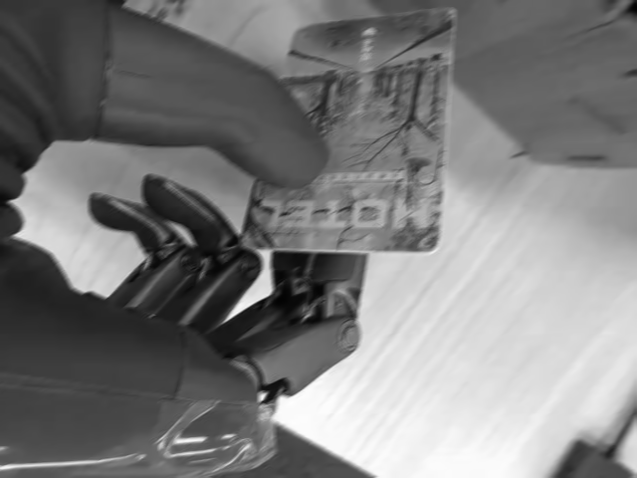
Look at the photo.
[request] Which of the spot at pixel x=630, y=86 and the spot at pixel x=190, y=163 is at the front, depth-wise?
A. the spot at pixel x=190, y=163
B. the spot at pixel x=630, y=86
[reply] B
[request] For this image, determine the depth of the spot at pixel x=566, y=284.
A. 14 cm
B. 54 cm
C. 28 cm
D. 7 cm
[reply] C
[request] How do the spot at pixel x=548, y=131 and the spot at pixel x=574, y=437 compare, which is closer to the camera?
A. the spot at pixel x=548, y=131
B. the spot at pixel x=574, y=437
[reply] A
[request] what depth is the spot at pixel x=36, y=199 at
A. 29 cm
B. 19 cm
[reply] B
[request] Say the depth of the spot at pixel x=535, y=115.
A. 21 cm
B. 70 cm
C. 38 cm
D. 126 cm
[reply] A
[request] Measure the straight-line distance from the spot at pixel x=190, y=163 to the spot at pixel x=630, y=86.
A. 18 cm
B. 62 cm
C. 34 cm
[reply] A
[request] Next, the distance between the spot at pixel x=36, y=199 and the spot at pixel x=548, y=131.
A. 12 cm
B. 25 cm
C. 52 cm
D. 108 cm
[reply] B
